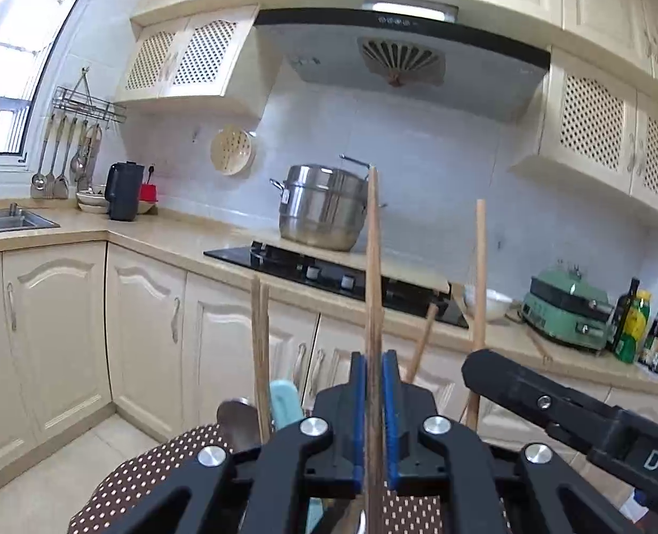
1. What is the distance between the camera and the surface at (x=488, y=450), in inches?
2.5 inches
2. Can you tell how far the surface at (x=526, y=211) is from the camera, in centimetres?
111.1 centimetres
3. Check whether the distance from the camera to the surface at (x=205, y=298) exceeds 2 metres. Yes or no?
no
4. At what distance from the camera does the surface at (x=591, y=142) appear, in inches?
29.4 inches
